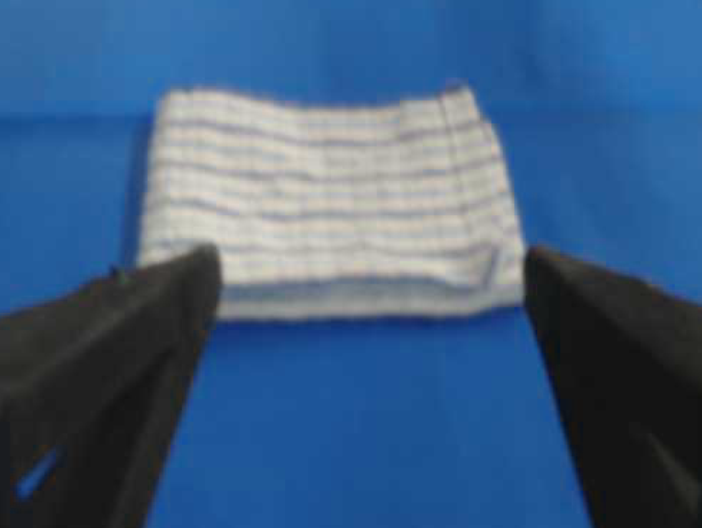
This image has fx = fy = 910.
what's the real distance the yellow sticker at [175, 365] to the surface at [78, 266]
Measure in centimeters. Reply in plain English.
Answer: There isn't a yellow sticker in this view.
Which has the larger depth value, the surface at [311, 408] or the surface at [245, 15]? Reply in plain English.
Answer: Of the surface at [311, 408] and the surface at [245, 15], the more remote from the camera is the surface at [245, 15].
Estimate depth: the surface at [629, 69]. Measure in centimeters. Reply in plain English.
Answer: The distance from the camera to the surface at [629, 69] is 56.7cm.
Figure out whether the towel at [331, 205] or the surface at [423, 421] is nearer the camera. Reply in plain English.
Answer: In the comparison between the surface at [423, 421] and the towel at [331, 205], the closer to the camera is the surface at [423, 421].
